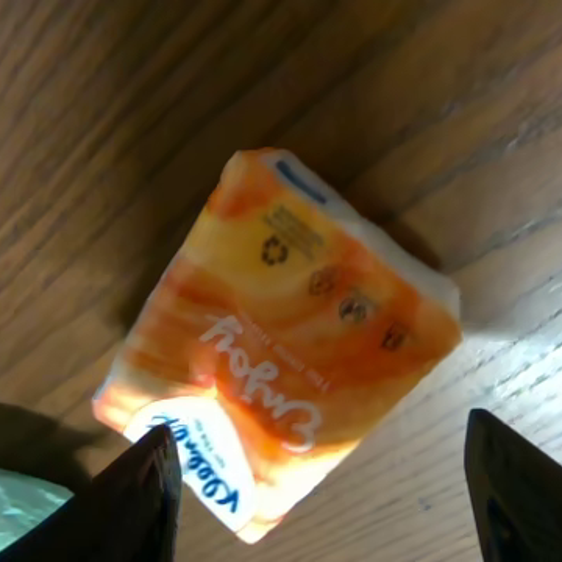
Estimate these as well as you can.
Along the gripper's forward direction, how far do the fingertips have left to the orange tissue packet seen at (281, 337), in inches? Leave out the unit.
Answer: 0.3
